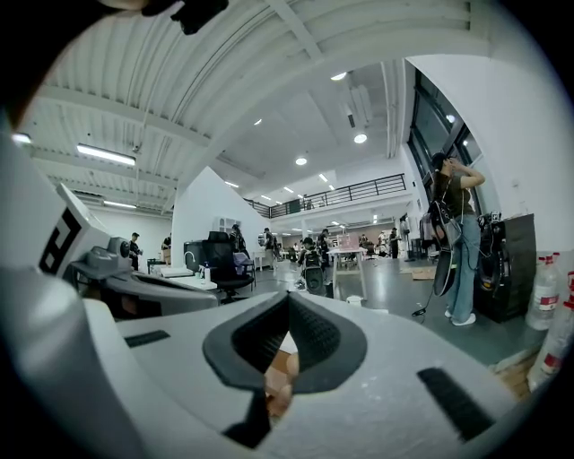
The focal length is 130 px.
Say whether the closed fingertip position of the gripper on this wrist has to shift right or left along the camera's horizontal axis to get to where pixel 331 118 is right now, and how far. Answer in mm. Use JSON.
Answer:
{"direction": "right", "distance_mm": 1703}

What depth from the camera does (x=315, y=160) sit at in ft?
22.320

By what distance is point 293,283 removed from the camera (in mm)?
3026

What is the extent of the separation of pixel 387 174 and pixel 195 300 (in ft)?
23.672

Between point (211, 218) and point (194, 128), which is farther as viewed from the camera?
point (211, 218)

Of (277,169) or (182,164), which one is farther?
(277,169)

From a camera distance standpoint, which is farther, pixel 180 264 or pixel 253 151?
pixel 253 151

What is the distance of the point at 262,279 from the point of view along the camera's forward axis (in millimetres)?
3566

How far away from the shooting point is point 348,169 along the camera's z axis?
6.290 m

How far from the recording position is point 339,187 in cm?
652.1

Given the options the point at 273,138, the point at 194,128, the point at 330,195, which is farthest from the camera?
the point at 330,195

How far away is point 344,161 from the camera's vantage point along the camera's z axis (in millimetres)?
6188

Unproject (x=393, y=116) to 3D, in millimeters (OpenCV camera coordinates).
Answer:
(3407, -3572, 3015)

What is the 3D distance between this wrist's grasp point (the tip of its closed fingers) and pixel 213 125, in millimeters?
2317

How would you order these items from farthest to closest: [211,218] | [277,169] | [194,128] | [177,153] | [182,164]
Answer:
[277,169], [211,218], [182,164], [177,153], [194,128]

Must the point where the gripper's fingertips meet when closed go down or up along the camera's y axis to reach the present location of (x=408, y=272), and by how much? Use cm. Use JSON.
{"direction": "down", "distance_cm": 108.7}

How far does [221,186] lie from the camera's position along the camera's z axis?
430.5 cm

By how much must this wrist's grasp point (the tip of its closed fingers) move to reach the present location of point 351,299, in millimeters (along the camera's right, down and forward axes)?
(322, 331, 494)

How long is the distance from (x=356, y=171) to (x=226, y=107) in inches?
251.93

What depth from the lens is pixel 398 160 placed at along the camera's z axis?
4.758m

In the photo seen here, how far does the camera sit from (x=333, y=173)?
275.97 inches

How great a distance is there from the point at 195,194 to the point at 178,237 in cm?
138.0

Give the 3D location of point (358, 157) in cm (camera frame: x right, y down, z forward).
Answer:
(340.8, -334.4, 584.1)

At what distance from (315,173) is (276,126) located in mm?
3147

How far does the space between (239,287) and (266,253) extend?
379.0 cm

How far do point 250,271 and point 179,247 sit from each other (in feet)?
5.497

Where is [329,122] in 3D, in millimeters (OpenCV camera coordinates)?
(1664, -4248, 4671)
